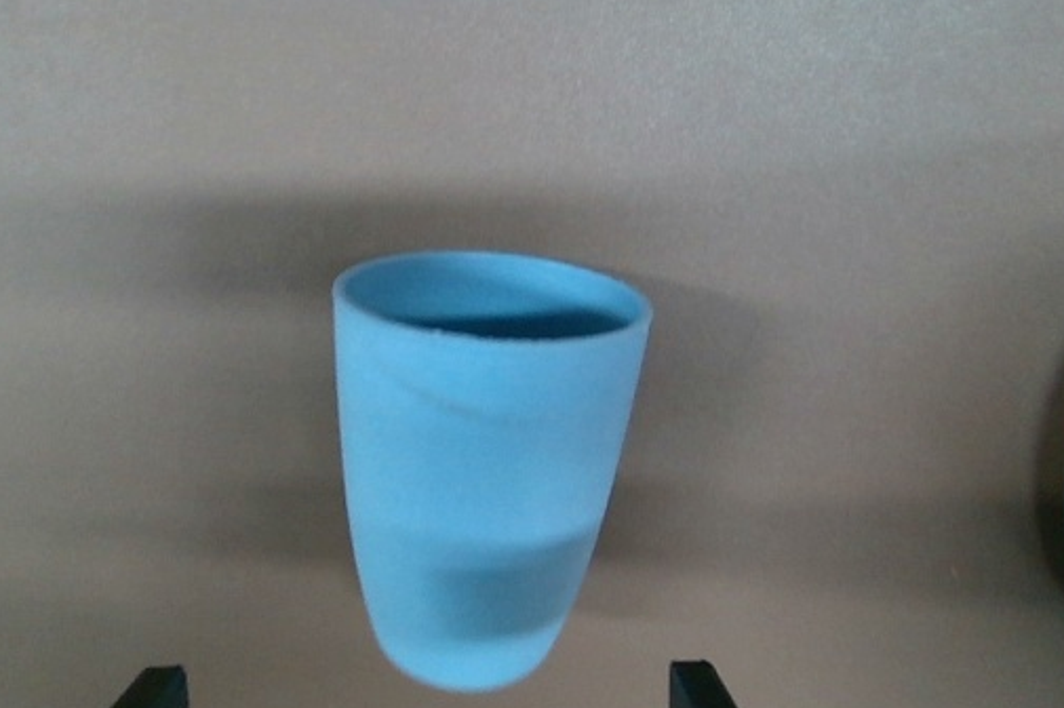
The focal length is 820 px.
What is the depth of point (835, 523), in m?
0.25
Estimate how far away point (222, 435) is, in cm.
26.2
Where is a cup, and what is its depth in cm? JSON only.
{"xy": [487, 365], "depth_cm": 17.8}
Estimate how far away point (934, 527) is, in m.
0.25
